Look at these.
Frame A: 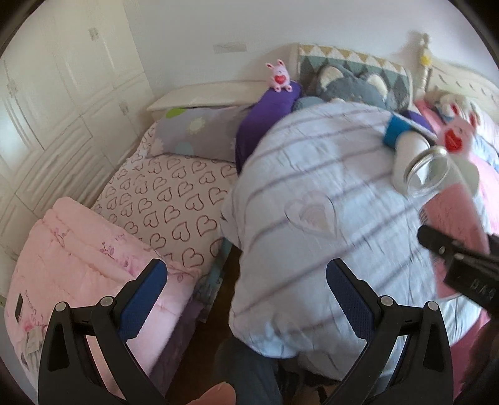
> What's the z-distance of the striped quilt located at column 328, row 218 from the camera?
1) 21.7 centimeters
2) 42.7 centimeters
1
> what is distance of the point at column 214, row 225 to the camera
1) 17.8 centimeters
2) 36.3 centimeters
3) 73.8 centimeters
3
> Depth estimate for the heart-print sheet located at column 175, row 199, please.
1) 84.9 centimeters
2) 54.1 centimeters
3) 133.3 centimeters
1
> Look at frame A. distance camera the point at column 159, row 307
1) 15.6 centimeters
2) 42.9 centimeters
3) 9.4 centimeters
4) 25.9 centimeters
2
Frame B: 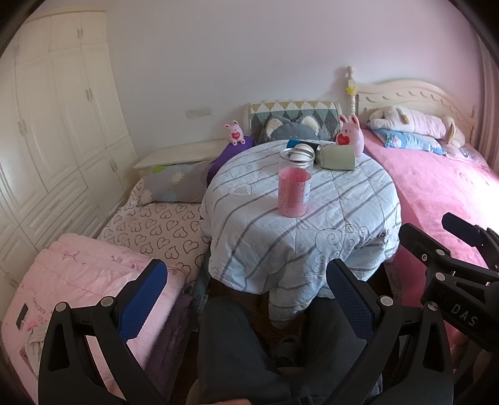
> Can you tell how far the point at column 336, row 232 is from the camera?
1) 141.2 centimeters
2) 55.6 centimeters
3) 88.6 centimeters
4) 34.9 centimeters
4
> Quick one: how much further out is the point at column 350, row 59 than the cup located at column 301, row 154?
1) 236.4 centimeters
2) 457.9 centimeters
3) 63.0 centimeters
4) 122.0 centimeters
3
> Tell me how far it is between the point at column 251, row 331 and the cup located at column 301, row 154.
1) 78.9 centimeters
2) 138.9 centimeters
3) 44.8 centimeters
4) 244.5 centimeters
3
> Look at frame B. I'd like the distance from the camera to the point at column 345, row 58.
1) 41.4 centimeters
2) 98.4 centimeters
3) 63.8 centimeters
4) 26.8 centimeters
2
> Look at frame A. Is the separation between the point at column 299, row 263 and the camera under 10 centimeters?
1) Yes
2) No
2
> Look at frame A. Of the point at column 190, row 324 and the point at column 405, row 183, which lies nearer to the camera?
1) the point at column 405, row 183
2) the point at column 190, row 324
1
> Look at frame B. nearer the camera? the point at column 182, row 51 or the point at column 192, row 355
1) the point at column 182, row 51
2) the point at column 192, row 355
2
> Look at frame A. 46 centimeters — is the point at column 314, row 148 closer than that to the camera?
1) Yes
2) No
1
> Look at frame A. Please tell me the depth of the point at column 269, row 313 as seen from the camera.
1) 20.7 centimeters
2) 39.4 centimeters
1
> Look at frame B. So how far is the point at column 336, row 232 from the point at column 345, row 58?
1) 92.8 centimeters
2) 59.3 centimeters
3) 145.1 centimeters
3
